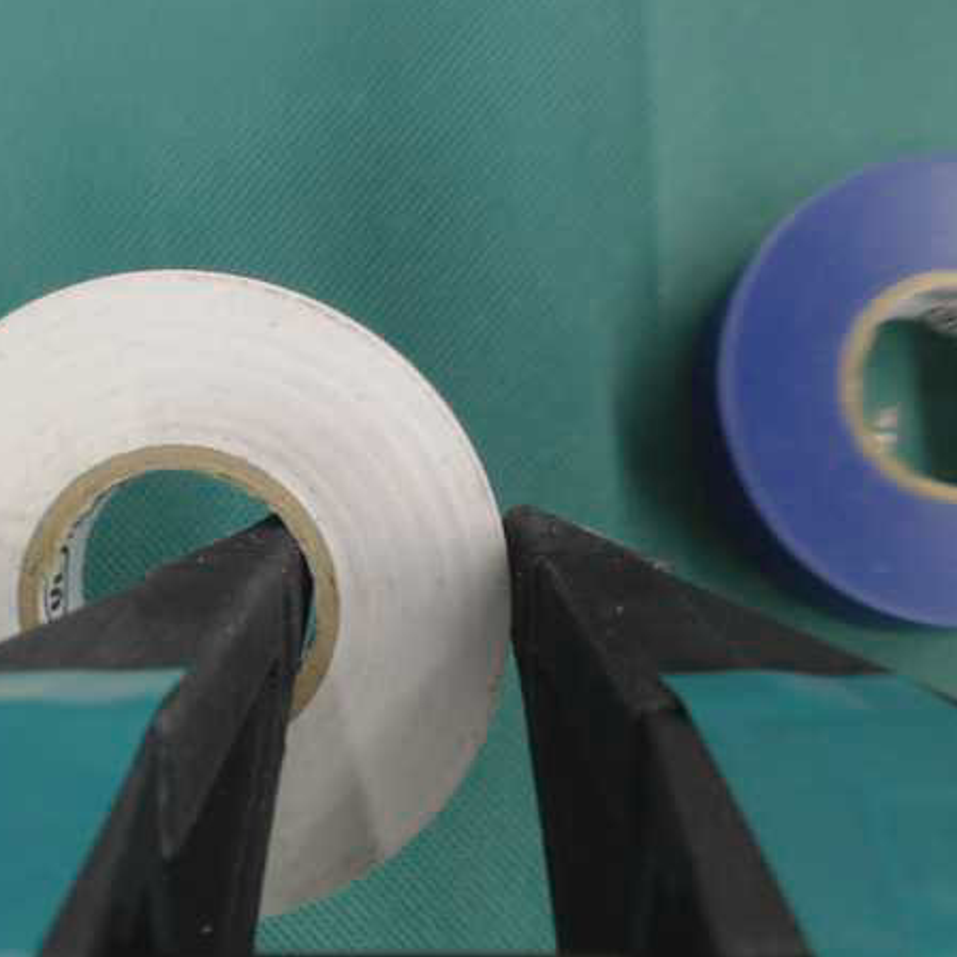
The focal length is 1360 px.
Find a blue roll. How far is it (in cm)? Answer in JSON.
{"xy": [951, 246], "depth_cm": 21.1}
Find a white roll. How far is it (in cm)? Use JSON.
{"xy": [120, 377], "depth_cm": 13.3}
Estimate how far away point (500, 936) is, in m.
0.21
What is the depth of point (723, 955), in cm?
6.9
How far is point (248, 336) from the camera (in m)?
0.13
